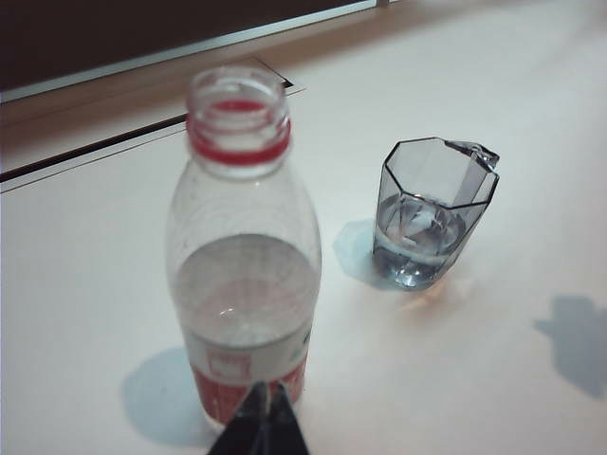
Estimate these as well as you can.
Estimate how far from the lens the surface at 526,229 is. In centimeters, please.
Roughly 41 cm from the viewpoint.
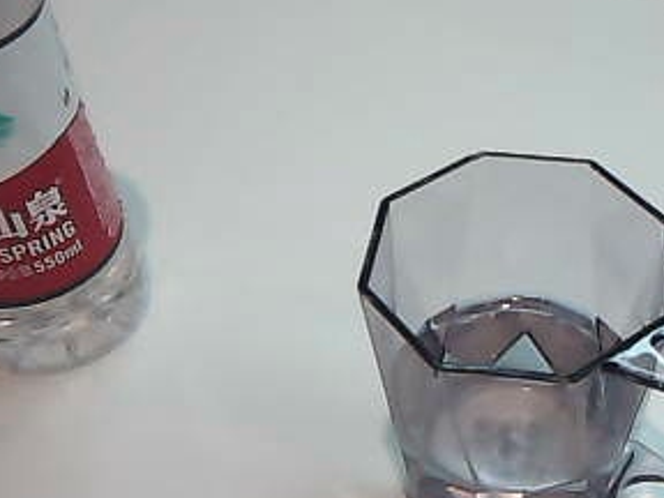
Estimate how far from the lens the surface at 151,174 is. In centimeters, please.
Roughly 45 cm from the viewpoint.
